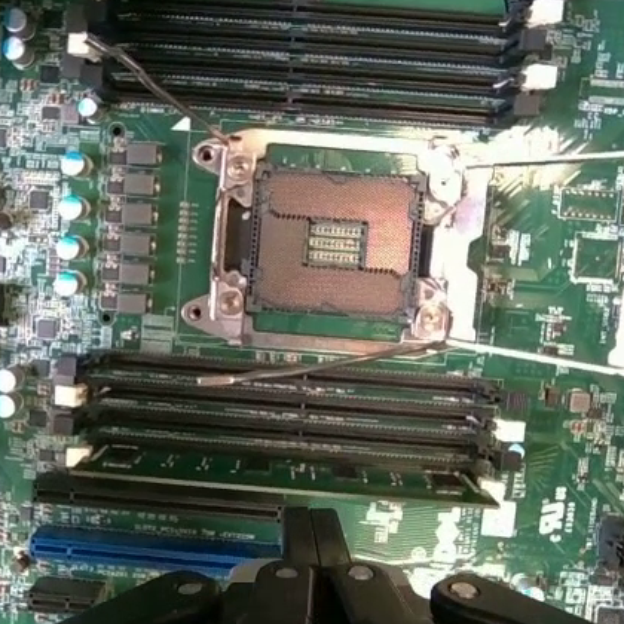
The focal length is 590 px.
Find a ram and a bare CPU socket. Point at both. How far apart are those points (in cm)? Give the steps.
Ram: pixel (231, 467), depth ≈ 19.6 cm
Bare CPU socket: pixel (327, 241), depth ≈ 20.7 cm
Difference in the image plane ≈ 8.4 cm
Depth difference = 20.7 - 19.6 = 1.1 cm
Straight-line distance = √(difference in the image plane² + depth difference²) = √(8.4² + 1.1²) = 8.5 cm
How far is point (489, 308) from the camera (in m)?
0.21
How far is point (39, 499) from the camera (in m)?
0.21
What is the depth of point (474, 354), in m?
0.21
